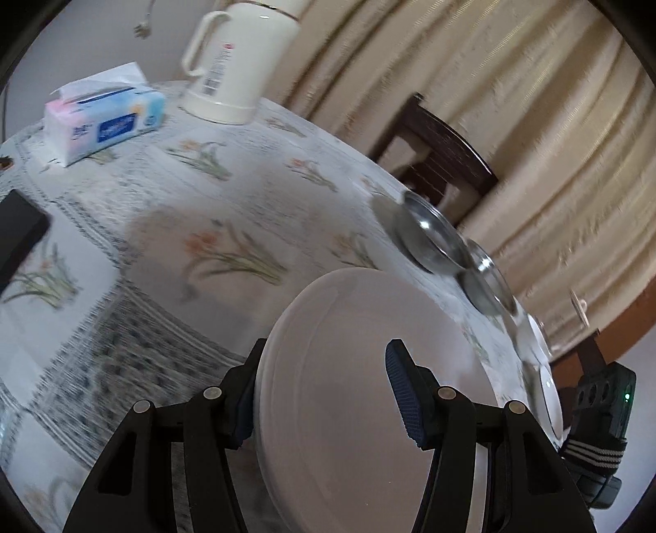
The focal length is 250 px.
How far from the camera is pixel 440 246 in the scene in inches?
14.49

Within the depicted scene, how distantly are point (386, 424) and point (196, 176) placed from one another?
250mm

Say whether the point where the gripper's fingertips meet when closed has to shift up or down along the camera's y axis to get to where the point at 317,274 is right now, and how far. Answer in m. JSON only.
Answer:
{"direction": "up", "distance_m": 0.037}

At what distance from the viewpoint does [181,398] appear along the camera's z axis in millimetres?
99

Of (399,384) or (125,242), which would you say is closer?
(399,384)

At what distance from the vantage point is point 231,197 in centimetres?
20.7

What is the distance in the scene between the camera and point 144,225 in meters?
0.139

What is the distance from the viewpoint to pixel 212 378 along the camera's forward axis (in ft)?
0.379

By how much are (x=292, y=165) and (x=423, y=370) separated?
0.292 metres

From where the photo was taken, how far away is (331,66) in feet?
1.722

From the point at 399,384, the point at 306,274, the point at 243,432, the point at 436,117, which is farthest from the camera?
the point at 436,117

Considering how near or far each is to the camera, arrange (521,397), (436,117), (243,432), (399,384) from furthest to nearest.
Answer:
(436,117), (521,397), (399,384), (243,432)

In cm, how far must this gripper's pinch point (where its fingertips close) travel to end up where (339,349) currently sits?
1.7

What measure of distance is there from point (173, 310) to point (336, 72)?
2.415 feet

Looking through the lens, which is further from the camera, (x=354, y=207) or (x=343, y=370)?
(x=354, y=207)

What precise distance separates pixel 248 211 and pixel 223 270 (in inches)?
2.81

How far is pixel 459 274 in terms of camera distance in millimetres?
387

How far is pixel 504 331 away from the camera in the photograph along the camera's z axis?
1.322 ft

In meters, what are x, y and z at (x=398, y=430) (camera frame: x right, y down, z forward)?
(0.045, 0.099, 0.138)

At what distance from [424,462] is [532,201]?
0.776 metres

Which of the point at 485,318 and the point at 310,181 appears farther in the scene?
the point at 485,318

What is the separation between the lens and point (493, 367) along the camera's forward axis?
29.4 centimetres

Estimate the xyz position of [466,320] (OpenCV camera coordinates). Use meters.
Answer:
(0.197, 0.062, 0.320)

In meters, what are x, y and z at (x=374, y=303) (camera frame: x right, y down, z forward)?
(0.031, 0.017, 0.169)

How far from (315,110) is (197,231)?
2.144ft

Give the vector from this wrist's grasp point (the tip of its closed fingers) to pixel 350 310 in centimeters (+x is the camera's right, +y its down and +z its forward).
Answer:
(1.4, -1.4, 2.7)

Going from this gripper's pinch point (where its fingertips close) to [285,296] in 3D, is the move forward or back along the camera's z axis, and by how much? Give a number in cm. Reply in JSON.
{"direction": "forward", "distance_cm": 4.5}
